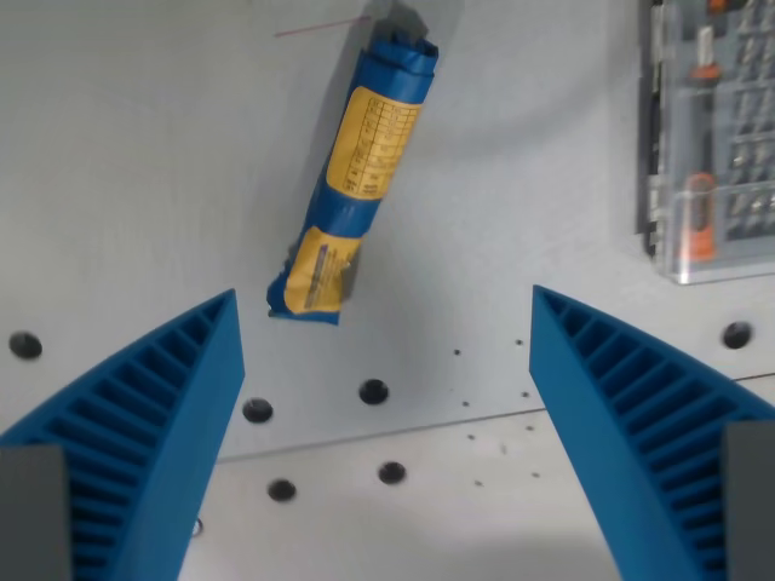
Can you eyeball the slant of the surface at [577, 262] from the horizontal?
Around 0 deg
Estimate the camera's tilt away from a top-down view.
Around 26 deg
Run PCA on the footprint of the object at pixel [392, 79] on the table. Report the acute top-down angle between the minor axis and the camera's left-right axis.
Around 23 deg
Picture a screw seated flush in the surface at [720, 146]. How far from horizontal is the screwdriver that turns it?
Around 87 deg
